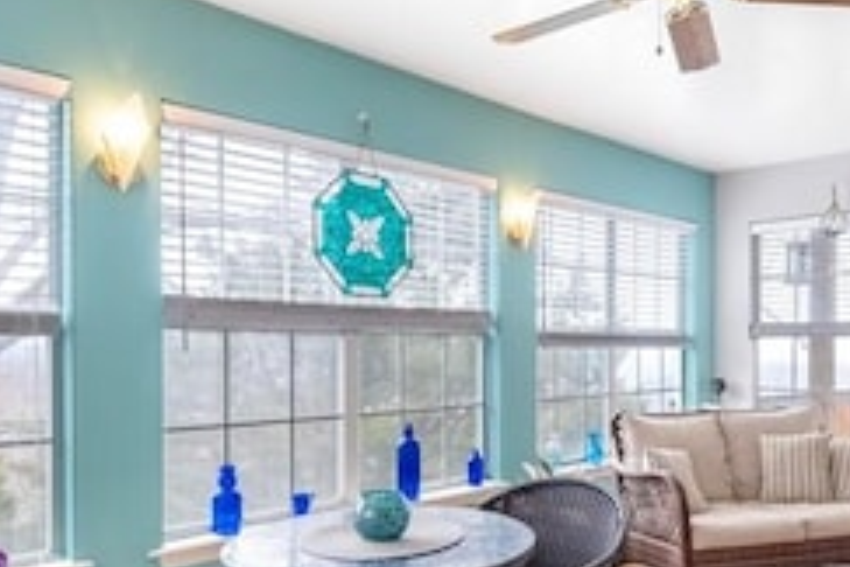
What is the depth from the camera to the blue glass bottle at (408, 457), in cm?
326.2
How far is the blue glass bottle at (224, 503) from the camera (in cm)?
289.1
